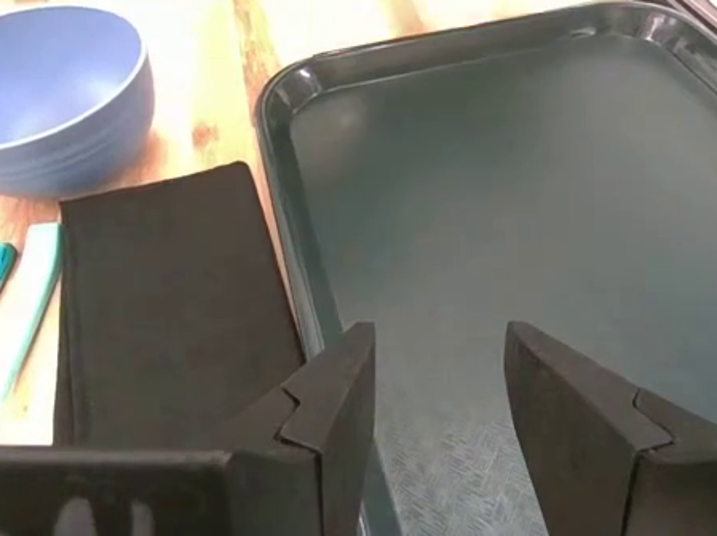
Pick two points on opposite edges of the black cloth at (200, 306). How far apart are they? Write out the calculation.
Actual size ~ 12.7 cm
Edges: (63, 306), (288, 306)
Size in pixels = 288 - 63 = 225 px
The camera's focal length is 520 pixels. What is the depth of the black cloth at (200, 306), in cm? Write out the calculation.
Depth = focal length * actual size / size in pixels = 520 * 12.7 / 225 = 29.4 cm
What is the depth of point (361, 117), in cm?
38.7
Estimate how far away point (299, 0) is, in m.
0.50
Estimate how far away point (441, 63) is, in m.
0.42
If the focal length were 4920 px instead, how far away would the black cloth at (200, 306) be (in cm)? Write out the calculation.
Depth = focal length * actual size / size in pixels = 4920 * 12.7 / 225 = 277.7 cm
